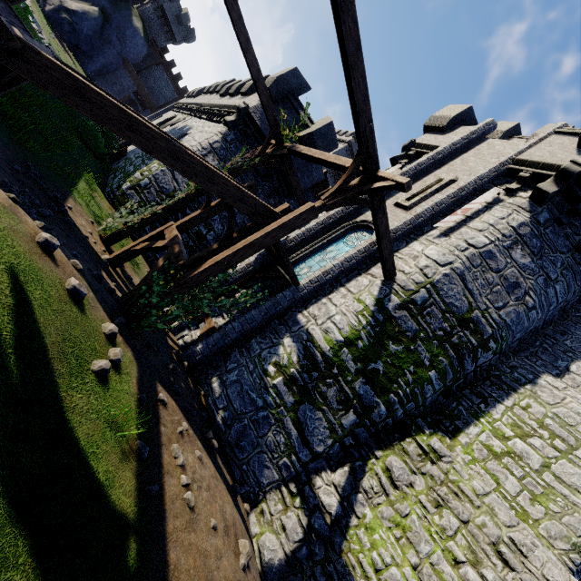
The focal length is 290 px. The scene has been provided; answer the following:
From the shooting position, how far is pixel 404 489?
25.0 feet

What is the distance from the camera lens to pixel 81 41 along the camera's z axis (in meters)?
36.5

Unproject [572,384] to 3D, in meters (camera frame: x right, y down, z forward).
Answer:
(8.29, 2.76, 8.55)

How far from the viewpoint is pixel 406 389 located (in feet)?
27.8

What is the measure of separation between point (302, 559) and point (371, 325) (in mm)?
6024

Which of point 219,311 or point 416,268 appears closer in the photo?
point 416,268

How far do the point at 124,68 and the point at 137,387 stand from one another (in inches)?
2096

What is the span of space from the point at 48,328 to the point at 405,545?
8481mm

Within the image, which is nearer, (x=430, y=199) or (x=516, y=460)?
(x=516, y=460)

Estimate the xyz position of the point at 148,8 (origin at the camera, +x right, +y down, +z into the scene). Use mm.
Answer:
(-20525, -40723, 41969)

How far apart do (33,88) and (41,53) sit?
12521 mm

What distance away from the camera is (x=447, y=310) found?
886 centimetres

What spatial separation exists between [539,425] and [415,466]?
147 inches

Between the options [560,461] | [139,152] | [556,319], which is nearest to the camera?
[560,461]

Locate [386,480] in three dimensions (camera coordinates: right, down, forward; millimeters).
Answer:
(2565, 5094, 7781)

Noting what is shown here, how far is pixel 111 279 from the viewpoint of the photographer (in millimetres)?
8898

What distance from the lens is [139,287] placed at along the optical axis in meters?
7.47

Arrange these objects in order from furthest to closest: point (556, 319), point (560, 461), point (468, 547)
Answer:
1. point (556, 319)
2. point (560, 461)
3. point (468, 547)

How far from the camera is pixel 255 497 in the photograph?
7.88 meters

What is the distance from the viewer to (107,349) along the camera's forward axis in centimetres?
490

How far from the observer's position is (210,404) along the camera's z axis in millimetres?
8320

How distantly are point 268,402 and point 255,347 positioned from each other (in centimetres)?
178

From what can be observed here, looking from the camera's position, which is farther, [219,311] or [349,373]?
[219,311]
